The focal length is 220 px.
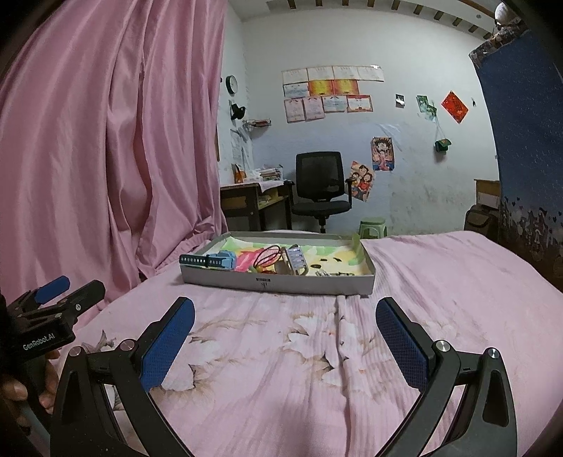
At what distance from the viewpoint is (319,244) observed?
1.847ft

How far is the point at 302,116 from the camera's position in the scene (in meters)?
2.062

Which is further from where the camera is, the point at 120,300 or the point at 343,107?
the point at 343,107

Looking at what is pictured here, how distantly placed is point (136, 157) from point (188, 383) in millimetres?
702

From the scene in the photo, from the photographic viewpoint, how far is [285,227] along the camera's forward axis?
7.777 feet

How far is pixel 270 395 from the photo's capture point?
0.484ft

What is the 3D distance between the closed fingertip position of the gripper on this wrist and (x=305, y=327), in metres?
0.148

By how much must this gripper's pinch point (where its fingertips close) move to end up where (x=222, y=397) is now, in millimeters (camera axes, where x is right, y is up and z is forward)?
(-52, -98, 9)

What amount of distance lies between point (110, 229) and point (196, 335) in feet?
1.596

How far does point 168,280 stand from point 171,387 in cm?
28.6

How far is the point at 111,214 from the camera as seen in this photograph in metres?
0.463

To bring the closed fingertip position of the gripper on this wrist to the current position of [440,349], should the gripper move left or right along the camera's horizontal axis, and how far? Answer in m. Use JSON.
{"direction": "right", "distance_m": 0.058}

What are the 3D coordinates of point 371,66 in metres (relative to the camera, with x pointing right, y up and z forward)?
(1.001, 1.937, 1.724)

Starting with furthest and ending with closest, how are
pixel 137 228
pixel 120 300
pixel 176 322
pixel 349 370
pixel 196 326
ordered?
pixel 137 228 > pixel 120 300 > pixel 196 326 > pixel 349 370 > pixel 176 322

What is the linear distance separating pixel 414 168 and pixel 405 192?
29.9 centimetres

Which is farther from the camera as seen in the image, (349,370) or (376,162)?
(376,162)

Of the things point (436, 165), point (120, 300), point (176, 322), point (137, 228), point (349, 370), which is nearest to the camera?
point (176, 322)

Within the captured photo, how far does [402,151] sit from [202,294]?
235.6 cm

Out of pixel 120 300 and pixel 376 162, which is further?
pixel 376 162

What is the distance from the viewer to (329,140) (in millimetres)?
2074

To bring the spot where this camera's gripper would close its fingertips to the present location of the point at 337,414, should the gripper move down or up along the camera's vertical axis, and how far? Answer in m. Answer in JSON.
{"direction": "down", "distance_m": 0.102}

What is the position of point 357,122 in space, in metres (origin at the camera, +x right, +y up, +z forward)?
(0.783, 1.213, 1.960)

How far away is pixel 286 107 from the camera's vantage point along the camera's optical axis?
81.23 inches

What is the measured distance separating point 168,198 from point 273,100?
1.844 meters

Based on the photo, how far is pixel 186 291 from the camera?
13.30 inches

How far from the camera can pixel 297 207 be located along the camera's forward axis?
182.3cm

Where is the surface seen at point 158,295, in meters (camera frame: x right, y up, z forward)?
(-0.214, -0.101, 0.316)
